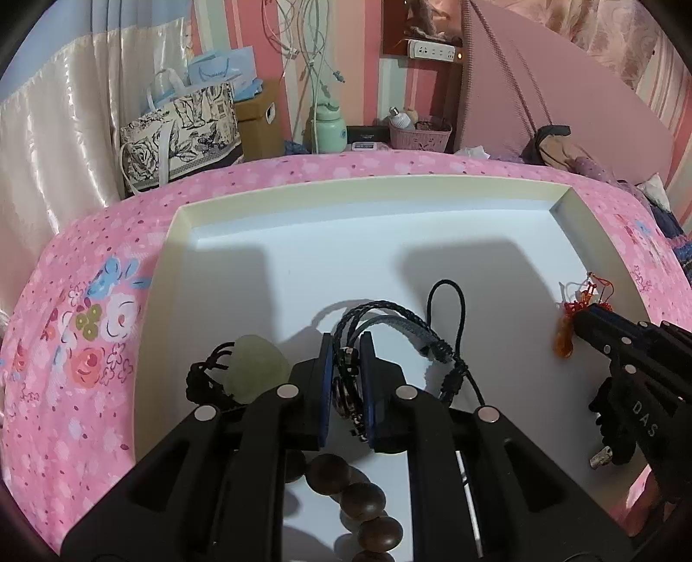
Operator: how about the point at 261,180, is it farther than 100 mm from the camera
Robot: yes
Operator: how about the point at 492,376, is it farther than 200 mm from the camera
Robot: no
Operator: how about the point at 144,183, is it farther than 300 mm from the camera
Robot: yes
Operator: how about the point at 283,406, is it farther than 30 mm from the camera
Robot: yes
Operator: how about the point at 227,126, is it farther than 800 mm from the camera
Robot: no
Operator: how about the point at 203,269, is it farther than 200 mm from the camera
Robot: no
